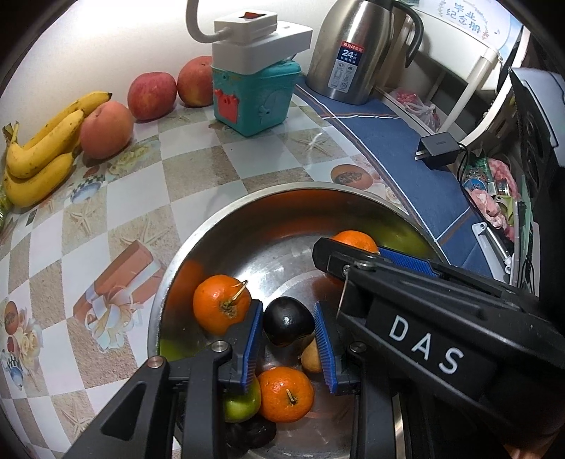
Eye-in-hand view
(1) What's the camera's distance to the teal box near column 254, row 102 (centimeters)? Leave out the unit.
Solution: 18.0
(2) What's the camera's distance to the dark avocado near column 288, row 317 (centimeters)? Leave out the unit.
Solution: 11.2
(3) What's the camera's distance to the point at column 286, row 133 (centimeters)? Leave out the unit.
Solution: 23.4
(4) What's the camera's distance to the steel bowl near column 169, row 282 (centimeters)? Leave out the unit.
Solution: 11.1
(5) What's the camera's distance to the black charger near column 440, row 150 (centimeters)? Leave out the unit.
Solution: 24.3
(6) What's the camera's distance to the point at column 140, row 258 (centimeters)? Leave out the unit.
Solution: 14.2
